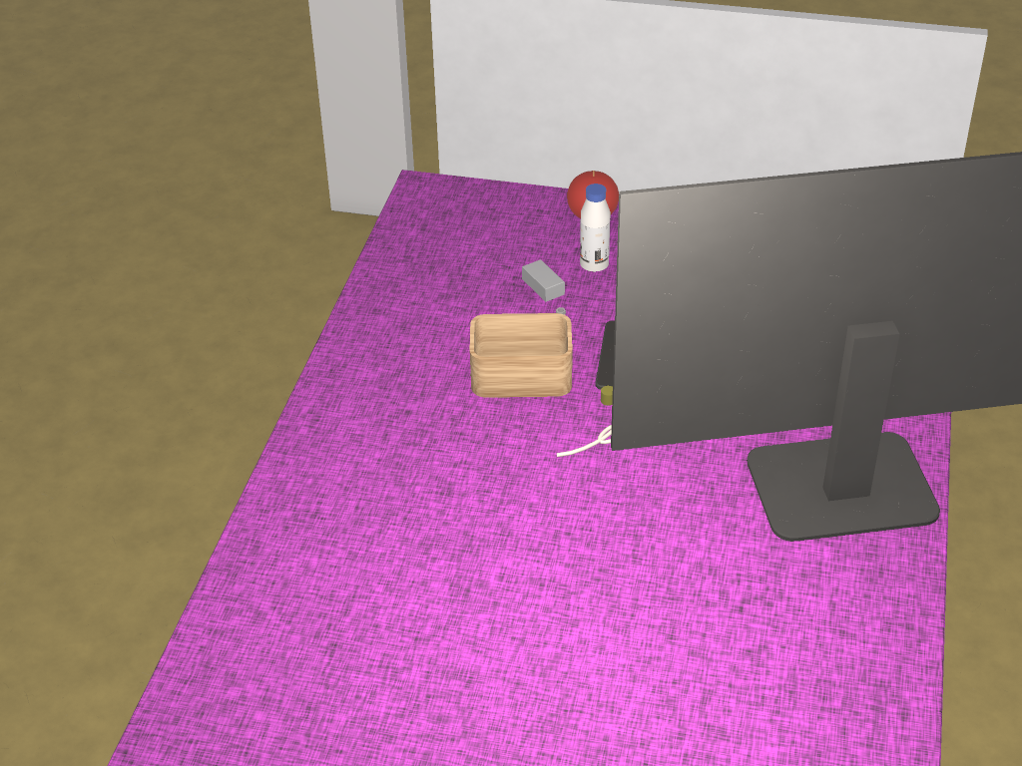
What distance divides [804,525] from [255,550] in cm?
69.4

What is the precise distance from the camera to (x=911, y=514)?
2.04 m

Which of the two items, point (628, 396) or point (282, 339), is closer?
point (628, 396)

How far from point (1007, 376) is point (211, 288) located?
1.99 metres

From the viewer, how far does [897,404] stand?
6.581 feet

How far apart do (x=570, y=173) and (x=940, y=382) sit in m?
1.09

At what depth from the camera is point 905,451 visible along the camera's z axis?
2131 mm

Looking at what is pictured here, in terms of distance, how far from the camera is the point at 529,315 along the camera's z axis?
2266 millimetres

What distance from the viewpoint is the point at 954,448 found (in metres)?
3.10

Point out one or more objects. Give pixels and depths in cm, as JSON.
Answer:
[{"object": "bottle", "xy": [595, 229], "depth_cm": 240.4}, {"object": "monitor", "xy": [820, 325], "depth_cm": 190.1}]

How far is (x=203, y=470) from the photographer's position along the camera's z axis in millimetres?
3084

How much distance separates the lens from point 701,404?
6.418 ft

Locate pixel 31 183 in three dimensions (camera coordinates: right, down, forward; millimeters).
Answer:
(-1144, -477, 3838)

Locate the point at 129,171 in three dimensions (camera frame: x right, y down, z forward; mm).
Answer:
(-918, -510, 3870)

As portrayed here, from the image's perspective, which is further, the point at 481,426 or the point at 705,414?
the point at 481,426

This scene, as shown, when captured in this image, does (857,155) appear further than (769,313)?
Yes

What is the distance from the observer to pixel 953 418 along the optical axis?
3.16m

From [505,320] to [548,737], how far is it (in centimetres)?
67.5
